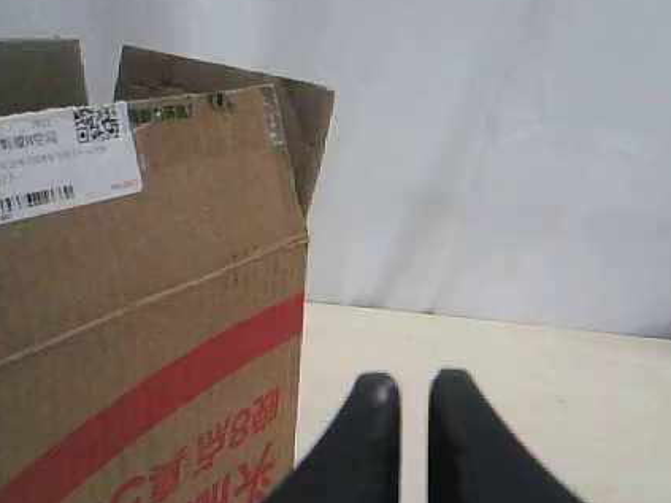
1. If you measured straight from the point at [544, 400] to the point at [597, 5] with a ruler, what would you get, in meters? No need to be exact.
0.31 meters.
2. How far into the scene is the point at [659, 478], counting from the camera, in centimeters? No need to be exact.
51 centimeters.
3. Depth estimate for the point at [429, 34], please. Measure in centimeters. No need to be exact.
60 centimeters.
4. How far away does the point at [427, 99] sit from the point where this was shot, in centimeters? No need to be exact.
62 centimeters.
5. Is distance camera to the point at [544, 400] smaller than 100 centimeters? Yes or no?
Yes.
